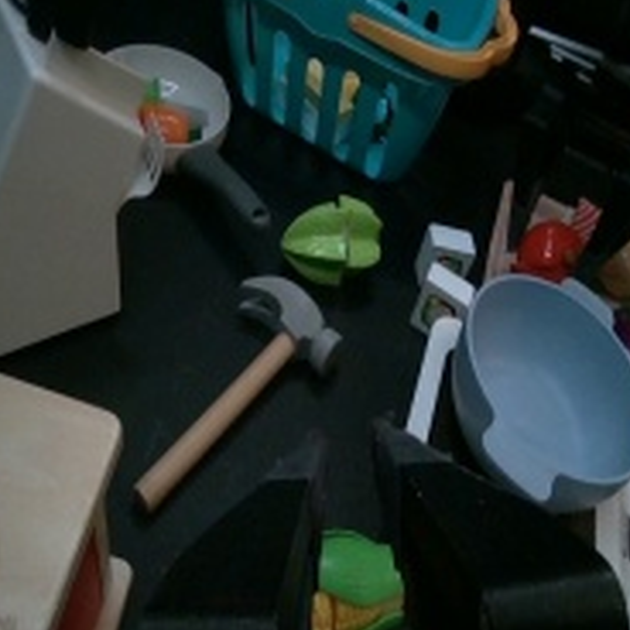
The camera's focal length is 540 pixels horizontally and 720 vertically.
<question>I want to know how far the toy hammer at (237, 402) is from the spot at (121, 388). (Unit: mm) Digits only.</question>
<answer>71</answer>
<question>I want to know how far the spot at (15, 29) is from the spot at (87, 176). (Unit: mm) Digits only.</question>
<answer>58</answer>
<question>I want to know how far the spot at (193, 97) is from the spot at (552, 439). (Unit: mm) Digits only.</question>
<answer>368</answer>
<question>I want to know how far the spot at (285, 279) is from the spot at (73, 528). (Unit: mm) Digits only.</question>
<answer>260</answer>
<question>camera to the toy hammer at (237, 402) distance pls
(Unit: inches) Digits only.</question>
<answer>12.7</answer>
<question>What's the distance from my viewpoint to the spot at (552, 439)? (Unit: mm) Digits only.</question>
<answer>332</answer>
